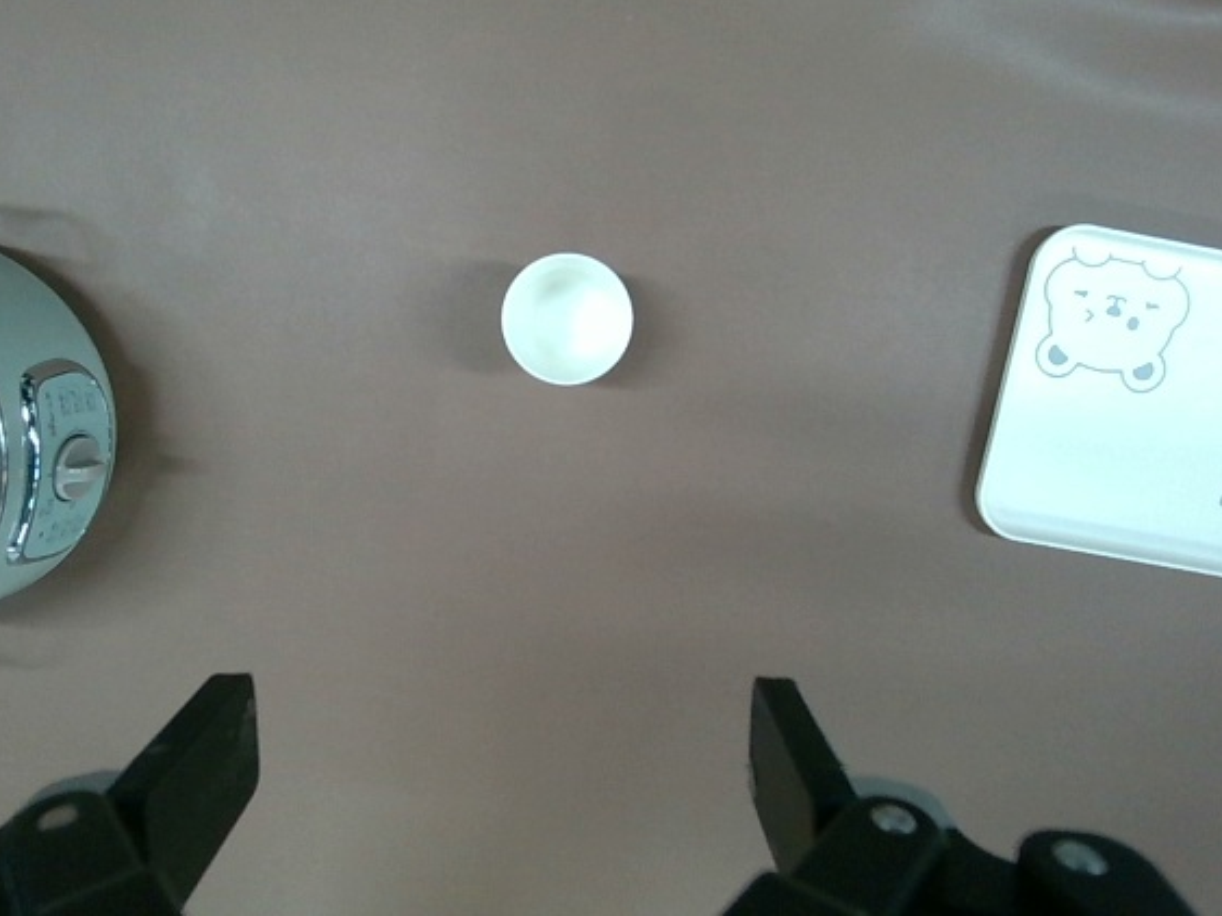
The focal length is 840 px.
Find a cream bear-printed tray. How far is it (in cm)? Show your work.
Location: (1116, 443)
Opposite edges: (1106, 553), (1161, 239)
Size in pixels = sqrt((1161 - 1106)**2 + (553 - 239)**2) = 319 px
Physical size ~ 22.2 cm
Distance from the camera = focal length * physical size / size in pixels = 840 * 22.2 / 319 = 58.5 cm
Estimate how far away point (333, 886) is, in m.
0.621
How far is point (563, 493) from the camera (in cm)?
59.2
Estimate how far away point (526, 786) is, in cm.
61.4
